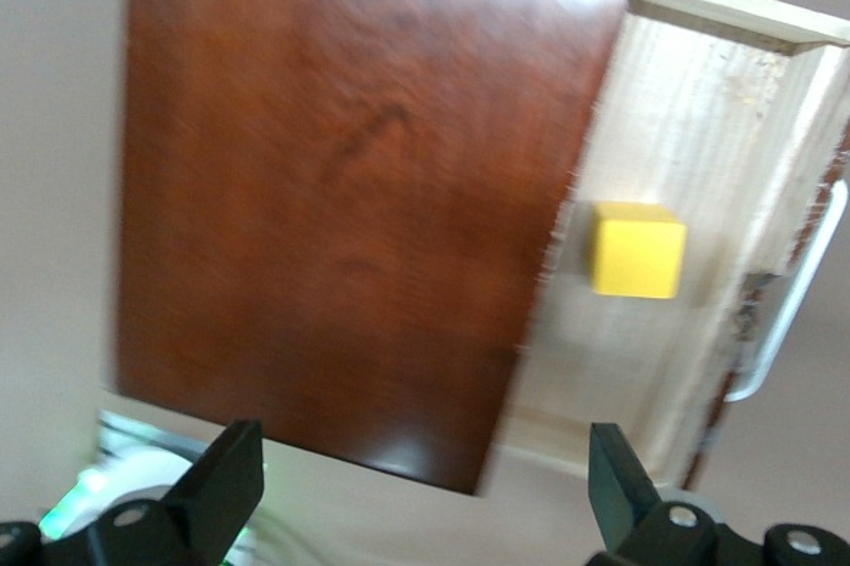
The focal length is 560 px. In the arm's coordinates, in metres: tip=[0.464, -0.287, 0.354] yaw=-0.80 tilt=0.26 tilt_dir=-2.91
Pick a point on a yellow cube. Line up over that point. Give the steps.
Yellow cube: pixel (640, 240)
Going straight down, the gripper lands at: (479, 257)
Gap right in the picture ≈ 0.093 m
Gap up in the picture ≈ -0.002 m
Picture right, in the arm's axes = (cos(yaw), sin(yaw)) = (cos(-0.80), sin(-0.80)) = (0.697, -0.717)
Picture up, in the arm's axes = (-sin(yaw), cos(yaw)) = (0.717, 0.697)
Move = gap right · picture right + gap up · picture up = 0.093 · (0.697, -0.717) + (-0.002) · (0.717, 0.697) = (0.063, -0.068) m
New position = tip + move = (0.464, -0.287) + (0.063, -0.068) = (0.527, -0.355) m
Length of the move = √(0.063² + (-0.068)²) = 0.093 m
Already lined up (within 0.02 m)? 0.093 ≥ 0.02, so no
